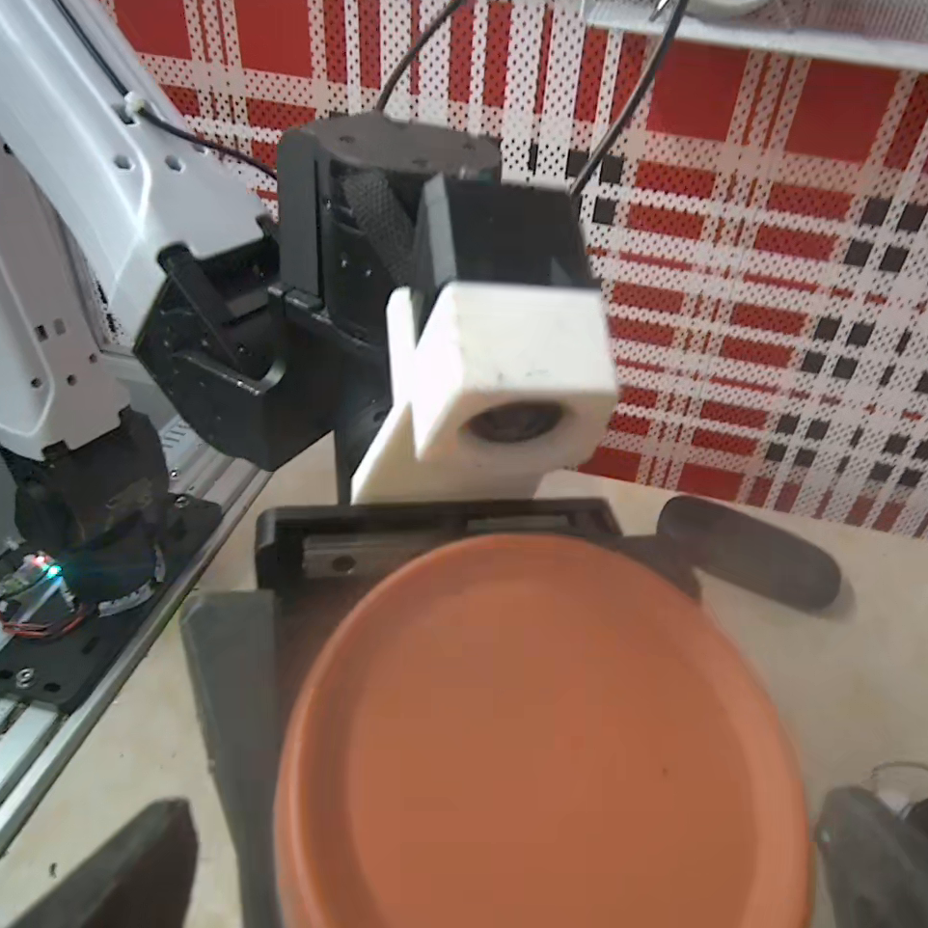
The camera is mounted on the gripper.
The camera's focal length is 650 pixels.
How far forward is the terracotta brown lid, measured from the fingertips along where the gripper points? 6mm
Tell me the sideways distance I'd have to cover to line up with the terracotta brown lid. 6mm right
